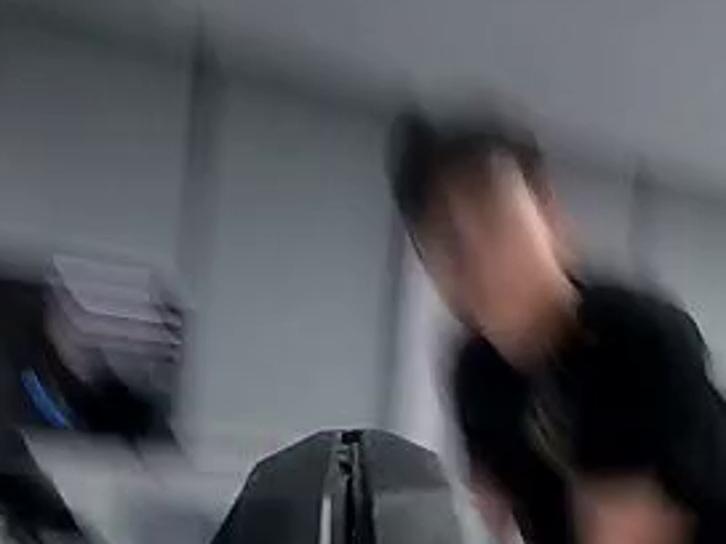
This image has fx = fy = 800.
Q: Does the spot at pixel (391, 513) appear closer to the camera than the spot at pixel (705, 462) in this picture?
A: Yes
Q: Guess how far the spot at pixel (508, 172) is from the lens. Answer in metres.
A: About 0.907 metres.
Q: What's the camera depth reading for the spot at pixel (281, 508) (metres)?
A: The camera is 0.074 metres from the spot at pixel (281, 508).
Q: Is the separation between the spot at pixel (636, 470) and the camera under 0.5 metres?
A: No
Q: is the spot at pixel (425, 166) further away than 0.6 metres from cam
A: Yes
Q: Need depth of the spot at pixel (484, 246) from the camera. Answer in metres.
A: Its depth is about 0.894 metres.
